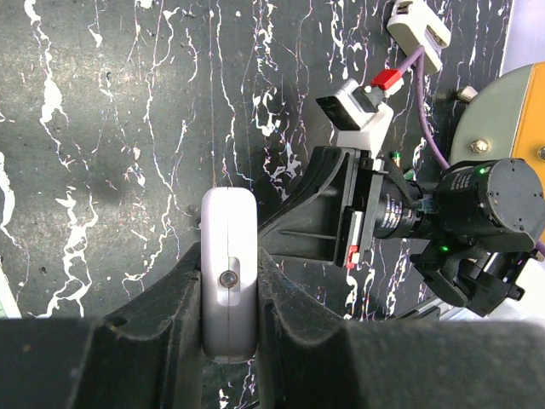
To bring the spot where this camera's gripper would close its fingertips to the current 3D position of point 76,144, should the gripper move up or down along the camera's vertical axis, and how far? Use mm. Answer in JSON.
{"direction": "up", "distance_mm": 61}

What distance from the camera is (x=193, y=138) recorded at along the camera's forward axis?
0.305 meters

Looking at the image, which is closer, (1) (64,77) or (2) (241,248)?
(2) (241,248)

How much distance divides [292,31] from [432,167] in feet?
1.126

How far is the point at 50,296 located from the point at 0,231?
61mm

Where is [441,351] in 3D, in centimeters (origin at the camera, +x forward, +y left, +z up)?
(3.4, -1.5, -1.3)

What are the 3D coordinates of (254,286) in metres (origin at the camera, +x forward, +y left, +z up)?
(0.107, 0.006, -0.024)

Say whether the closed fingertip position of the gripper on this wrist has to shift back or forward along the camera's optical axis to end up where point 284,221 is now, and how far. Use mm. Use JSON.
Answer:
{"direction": "forward", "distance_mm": 168}

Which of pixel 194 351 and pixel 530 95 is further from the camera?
pixel 530 95

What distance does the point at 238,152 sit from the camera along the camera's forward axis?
1.115 feet

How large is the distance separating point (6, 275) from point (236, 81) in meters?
0.234

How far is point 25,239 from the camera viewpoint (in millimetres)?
234

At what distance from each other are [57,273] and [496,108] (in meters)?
0.565

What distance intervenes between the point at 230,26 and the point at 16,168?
0.200m

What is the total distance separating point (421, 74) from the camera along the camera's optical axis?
0.492 metres

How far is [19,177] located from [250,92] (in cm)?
20.1

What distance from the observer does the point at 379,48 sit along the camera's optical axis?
0.445 meters

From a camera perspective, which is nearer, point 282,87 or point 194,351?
point 194,351

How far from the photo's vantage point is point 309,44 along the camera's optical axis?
37.1cm

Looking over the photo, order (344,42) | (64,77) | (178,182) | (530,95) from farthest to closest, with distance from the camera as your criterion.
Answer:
1. (530,95)
2. (344,42)
3. (178,182)
4. (64,77)

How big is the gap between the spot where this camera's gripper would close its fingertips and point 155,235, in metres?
0.172

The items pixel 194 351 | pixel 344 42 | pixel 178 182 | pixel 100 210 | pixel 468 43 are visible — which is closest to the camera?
pixel 194 351

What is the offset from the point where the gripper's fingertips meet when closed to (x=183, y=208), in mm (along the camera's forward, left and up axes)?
(165, 60, 16)

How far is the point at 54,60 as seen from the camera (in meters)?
0.226

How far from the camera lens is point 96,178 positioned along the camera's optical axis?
258 millimetres

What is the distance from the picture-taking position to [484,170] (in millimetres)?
291

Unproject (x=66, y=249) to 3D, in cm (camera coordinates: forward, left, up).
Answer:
(25.4, 15.0, -3.3)
